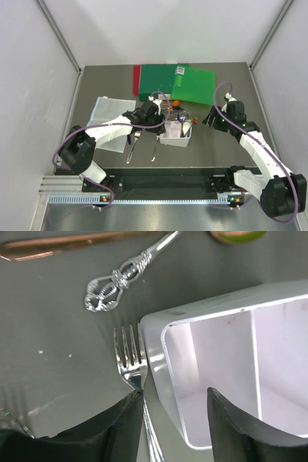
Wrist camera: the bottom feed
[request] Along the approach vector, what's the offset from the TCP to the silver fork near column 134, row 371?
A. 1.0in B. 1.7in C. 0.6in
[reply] B.
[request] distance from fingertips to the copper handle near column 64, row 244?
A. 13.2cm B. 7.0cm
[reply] A.
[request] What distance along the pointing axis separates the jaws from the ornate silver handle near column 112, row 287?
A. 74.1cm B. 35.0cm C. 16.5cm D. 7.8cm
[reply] D.
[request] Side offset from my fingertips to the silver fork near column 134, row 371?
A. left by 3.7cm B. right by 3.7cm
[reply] A.
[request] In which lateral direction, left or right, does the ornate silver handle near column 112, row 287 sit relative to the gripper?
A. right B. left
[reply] B.
